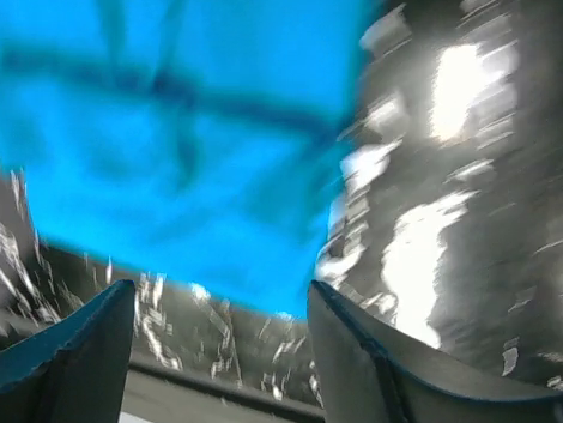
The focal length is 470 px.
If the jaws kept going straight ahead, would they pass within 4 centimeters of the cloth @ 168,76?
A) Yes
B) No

A

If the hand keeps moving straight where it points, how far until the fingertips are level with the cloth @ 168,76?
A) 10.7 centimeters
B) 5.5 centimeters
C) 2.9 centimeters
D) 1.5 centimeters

A

